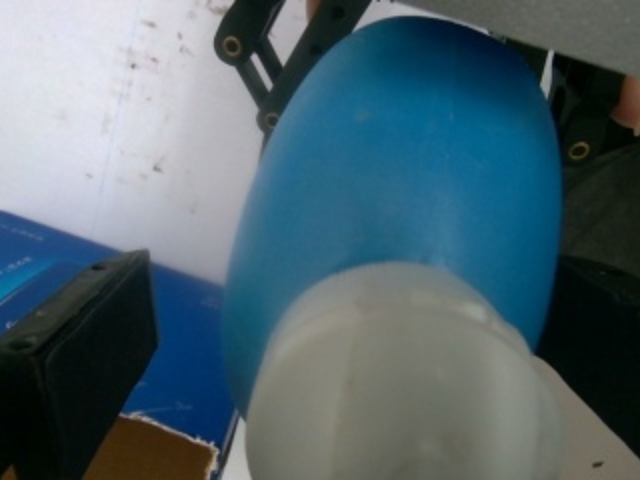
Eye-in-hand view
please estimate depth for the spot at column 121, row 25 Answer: Somewhere near 306 millimetres.
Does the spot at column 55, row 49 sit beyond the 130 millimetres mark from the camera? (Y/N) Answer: Y.
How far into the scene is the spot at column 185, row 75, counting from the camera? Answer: It's roughly 315 millimetres from the lens.
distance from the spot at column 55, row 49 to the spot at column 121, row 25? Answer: Around 55 millimetres.
